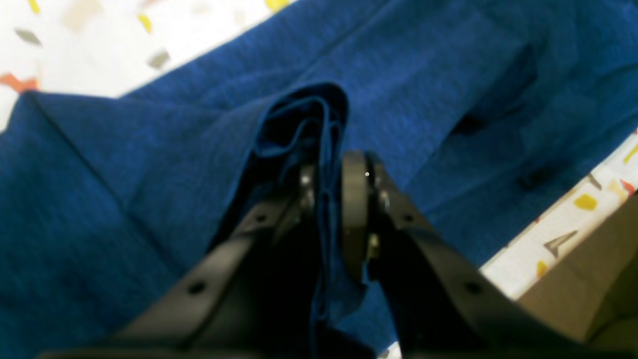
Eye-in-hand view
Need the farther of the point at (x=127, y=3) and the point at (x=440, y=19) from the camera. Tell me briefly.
The point at (x=440, y=19) is further.
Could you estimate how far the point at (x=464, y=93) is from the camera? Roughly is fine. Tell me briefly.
That's 6 inches.
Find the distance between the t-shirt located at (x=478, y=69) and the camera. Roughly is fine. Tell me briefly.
Estimated at 6 inches.
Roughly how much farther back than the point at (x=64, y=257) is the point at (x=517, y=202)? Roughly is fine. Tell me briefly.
My estimate is 2 inches.
